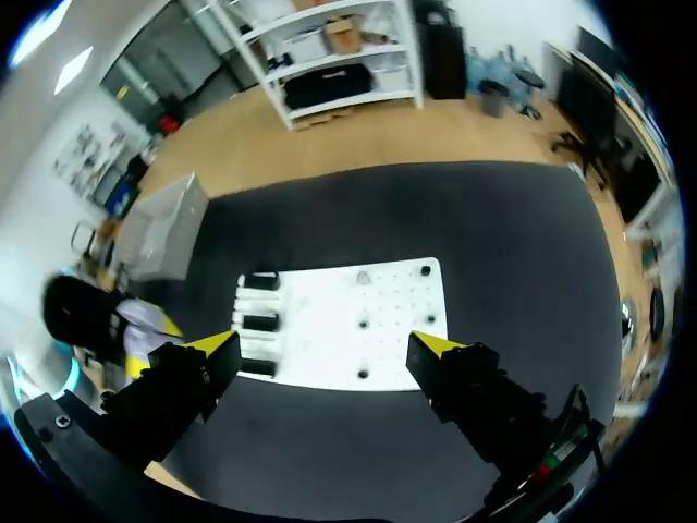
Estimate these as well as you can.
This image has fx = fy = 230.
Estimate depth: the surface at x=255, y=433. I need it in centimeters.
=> The estimated depth of the surface at x=255, y=433 from the camera is 24.2 cm.
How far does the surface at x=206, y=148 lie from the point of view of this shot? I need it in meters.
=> The estimated depth of the surface at x=206, y=148 from the camera is 2.316 m.
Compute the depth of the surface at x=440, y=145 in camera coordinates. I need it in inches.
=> Along the camera's viewing axis, the surface at x=440, y=145 is 51.2 in out.
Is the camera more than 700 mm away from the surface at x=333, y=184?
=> no
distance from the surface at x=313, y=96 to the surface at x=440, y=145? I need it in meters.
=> The surface at x=313, y=96 and the surface at x=440, y=145 are 1.093 m apart.
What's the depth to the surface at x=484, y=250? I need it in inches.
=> The surface at x=484, y=250 sits 10.4 in from the camera.
